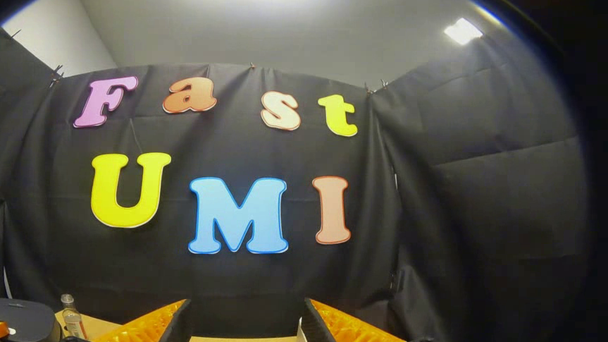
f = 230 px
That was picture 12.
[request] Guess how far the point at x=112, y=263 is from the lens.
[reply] 52.3 cm
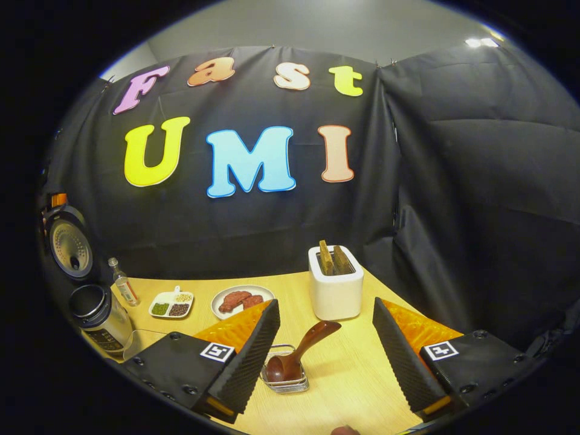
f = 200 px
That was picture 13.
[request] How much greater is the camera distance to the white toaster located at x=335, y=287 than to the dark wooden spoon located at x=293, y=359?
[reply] 17.6 cm
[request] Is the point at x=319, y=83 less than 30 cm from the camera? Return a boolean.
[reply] false
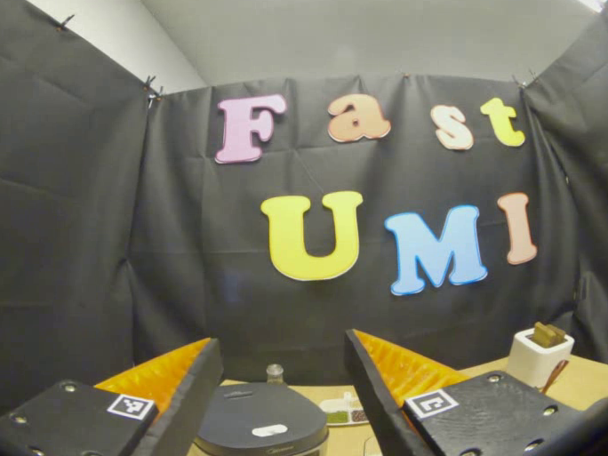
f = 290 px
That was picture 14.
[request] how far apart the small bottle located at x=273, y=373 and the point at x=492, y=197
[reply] 100.8 cm
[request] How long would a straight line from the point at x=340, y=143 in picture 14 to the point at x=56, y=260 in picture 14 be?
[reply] 111.1 cm
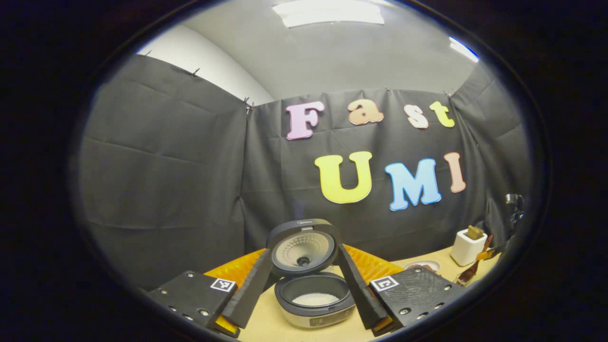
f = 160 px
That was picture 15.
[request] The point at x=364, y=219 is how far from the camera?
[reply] 76.4 cm
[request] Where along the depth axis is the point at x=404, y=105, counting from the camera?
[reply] 87.6 cm
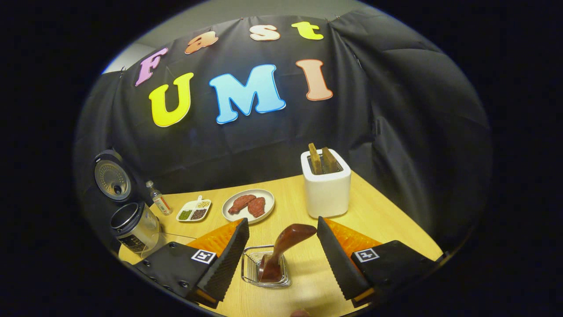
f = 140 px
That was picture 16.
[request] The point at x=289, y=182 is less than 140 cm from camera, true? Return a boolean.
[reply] true
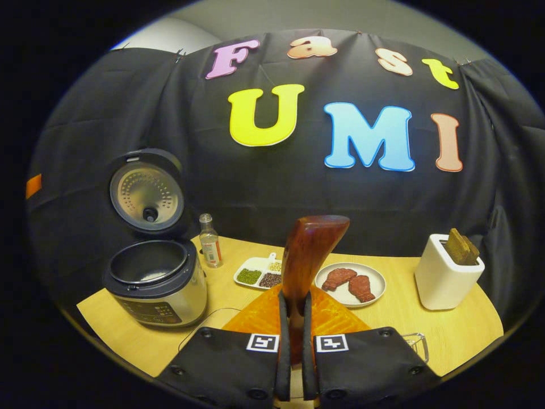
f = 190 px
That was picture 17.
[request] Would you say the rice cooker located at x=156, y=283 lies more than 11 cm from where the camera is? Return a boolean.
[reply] true
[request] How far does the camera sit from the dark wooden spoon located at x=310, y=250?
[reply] 8.9 cm
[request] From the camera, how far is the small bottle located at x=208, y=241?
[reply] 54.2 cm
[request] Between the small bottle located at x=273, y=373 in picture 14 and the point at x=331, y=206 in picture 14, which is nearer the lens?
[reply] the small bottle located at x=273, y=373 in picture 14
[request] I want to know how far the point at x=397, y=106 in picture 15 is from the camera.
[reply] 89.0 cm
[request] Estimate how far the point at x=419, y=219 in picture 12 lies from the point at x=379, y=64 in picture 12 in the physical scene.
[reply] 186.6 cm
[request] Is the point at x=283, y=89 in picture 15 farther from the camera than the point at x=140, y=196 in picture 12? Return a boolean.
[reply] true
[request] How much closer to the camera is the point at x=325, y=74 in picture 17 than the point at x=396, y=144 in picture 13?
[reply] 28.3 cm
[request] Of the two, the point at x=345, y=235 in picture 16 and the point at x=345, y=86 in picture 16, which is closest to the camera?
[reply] the point at x=345, y=235 in picture 16
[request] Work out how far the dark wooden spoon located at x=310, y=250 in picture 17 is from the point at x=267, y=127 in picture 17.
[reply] 72.6 cm
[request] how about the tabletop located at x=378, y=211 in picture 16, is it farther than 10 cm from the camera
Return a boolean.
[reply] true
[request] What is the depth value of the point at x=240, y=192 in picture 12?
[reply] 81.1 cm
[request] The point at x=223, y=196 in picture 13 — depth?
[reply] 75.3 cm
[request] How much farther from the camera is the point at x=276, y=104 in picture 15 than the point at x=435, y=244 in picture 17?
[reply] 88.8 cm
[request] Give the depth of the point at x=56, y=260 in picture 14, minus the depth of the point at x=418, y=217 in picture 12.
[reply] -28.5 cm
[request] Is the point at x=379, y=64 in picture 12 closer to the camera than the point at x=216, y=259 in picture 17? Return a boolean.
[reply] false
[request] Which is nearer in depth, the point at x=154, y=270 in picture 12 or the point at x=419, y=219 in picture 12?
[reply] the point at x=154, y=270 in picture 12
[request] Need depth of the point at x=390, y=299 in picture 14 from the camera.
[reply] 87.9 cm
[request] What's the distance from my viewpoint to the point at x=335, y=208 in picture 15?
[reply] 82.7 cm
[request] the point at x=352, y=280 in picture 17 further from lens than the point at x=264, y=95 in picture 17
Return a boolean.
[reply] false
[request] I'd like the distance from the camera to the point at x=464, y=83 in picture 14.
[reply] 104.9 cm
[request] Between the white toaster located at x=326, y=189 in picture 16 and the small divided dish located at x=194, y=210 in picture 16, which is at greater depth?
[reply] the small divided dish
